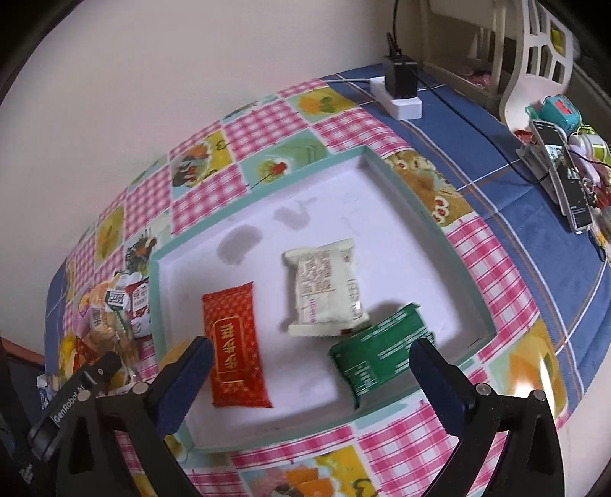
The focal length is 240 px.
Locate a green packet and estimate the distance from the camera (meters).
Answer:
[382,356], 0.153 meters

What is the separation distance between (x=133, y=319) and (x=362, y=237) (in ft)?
0.922

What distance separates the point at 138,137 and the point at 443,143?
538 mm

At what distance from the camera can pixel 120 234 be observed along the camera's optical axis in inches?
13.16

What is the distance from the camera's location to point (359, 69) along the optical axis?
37.6 cm

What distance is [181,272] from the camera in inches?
10.16

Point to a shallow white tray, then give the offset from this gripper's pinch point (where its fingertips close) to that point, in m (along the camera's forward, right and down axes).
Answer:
[436,233], offset (0.053, 0.109, -0.068)

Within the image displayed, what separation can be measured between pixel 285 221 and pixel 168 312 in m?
0.173

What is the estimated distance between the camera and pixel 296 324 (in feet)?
0.594

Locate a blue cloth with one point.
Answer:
(508, 237)

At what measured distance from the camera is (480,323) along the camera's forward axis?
0.153 m

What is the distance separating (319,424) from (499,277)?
0.683ft

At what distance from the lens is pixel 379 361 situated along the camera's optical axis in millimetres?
153

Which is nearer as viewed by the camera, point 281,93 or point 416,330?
point 416,330

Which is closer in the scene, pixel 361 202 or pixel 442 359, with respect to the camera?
pixel 442 359

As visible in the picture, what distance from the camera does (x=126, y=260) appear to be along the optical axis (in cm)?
30.4

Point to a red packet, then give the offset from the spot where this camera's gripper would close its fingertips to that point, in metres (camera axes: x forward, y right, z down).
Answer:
(235, 337), offset (0.069, -0.068, 0.024)

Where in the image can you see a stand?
[540, 164]

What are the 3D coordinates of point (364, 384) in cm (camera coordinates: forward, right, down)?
(14.9, 3.9, 8.1)

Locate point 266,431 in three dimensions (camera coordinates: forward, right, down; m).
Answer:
(0.170, -0.038, 0.144)

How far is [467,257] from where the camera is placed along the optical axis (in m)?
0.186

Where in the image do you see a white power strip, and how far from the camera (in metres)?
(407, 110), 0.265 metres

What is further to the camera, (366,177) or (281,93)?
(281,93)
